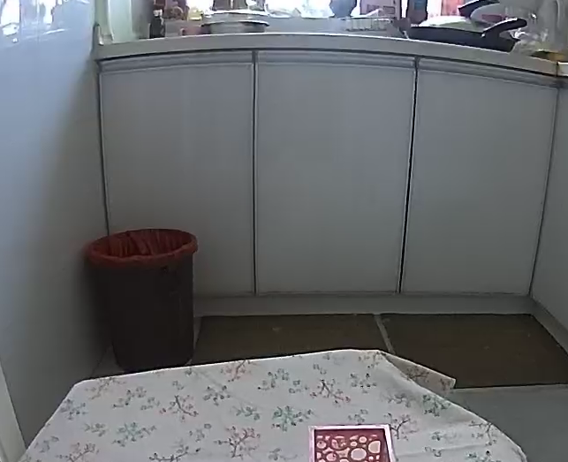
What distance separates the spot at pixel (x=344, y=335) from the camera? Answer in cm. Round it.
142 centimetres
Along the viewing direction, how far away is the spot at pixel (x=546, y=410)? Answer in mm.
1065 millimetres
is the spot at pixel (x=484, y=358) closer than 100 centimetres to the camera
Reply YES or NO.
NO
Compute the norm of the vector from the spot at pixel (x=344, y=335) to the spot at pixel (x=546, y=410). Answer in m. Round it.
0.56 metres
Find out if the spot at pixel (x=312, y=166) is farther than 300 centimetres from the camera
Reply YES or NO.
NO
